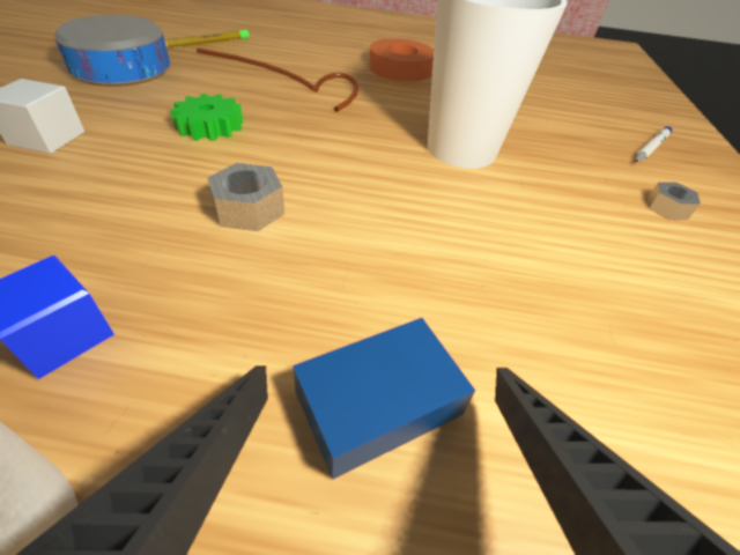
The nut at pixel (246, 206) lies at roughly 23.1 cm from the camera.
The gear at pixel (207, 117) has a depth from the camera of 30.6 cm.
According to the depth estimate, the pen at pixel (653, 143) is 34.6 cm from the camera.
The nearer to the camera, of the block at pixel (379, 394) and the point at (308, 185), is the block at pixel (379, 394).
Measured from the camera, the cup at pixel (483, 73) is 25.6 cm away.
